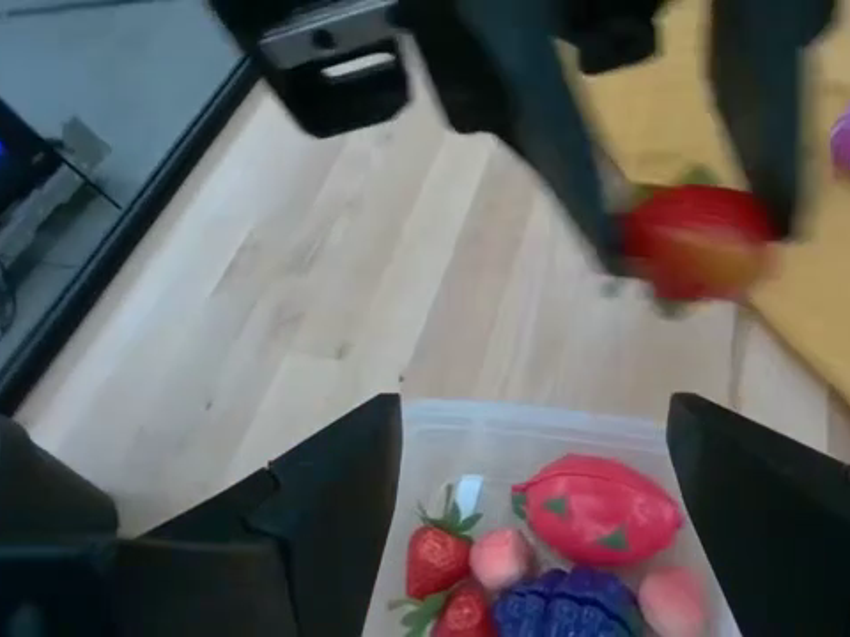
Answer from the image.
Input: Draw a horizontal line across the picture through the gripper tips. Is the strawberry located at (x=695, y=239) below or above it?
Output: In the picture, the strawberry located at (x=695, y=239) is above the gripper tips.
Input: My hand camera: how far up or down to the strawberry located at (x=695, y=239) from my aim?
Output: A correction of 38 mm up.
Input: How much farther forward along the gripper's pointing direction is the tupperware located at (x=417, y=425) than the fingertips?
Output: 156 mm.
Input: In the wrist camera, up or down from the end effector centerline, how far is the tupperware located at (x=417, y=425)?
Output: That's 91 mm down, gripper frame.
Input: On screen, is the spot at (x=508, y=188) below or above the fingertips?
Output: The spot at (x=508, y=188) appears above the fingertips in the 2D image.
